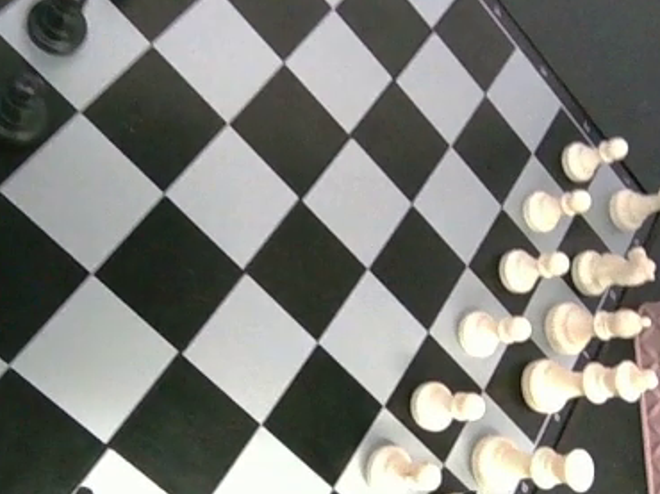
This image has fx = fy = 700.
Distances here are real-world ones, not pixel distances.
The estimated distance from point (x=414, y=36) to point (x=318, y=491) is 16.4 cm.
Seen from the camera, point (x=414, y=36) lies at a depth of 26.4 cm.
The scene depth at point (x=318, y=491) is 20.5 cm.
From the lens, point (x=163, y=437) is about 18.2 cm away.
